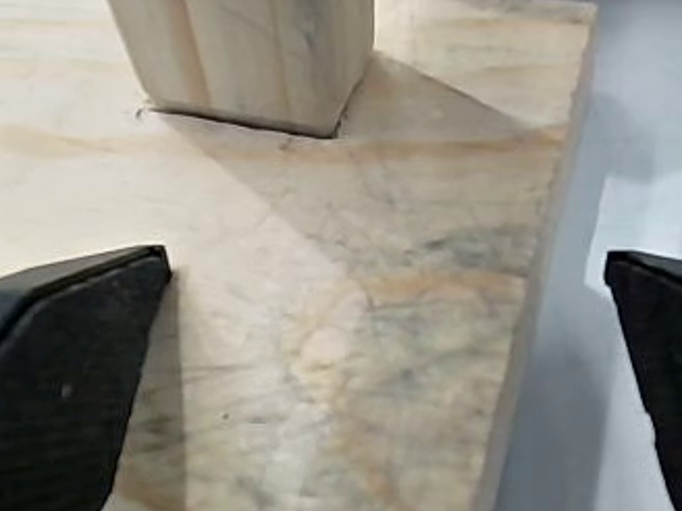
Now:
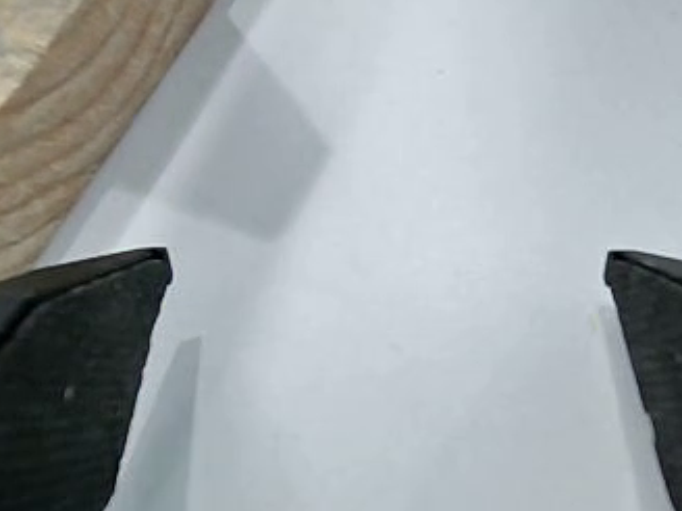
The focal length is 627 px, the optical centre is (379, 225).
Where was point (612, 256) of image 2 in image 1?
on the gripper
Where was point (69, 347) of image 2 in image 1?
on the gripper
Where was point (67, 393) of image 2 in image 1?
on the gripper
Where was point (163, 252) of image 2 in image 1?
on the gripper
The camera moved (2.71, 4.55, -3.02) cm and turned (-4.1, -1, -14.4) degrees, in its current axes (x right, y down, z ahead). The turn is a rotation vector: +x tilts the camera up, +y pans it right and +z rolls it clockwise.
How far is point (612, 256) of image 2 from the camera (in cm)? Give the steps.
In image 1: it moves with the camera, so can't triangulate
Estimated depth ≈ 9.9 cm
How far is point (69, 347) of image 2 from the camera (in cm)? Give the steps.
In image 1: it moves with the camera, so can't triangulate
Estimated depth ≈ 7.1 cm
